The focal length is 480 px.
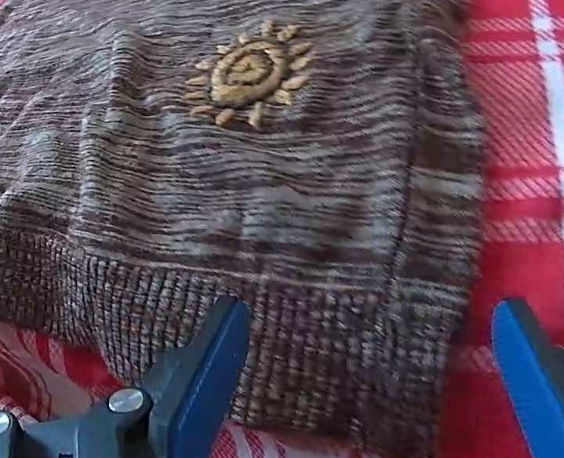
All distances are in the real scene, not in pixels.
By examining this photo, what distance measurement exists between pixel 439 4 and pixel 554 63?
2.05 inches

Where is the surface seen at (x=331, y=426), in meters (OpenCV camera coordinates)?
(0.012, 0.056, 0.130)

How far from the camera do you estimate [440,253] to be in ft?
0.43

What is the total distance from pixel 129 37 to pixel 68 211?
0.338ft

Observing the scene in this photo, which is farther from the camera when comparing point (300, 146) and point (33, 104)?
point (33, 104)

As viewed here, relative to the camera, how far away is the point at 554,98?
0.14 meters

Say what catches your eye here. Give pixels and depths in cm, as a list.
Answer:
- sweater (206, 125): 17.7 cm

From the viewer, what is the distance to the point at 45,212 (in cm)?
19.0

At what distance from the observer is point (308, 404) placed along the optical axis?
0.430 feet

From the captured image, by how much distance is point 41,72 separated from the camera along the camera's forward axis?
256 millimetres

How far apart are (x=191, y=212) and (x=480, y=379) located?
0.10m

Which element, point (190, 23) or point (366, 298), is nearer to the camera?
point (366, 298)

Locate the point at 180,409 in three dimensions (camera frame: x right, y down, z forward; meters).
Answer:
(-0.018, 0.031, 0.079)

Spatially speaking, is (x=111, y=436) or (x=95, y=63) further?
(x=95, y=63)

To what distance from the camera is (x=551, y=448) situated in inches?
2.62

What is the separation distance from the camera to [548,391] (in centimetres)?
7.2

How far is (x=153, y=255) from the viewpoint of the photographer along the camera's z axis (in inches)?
6.28

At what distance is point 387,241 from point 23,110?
0.22 meters
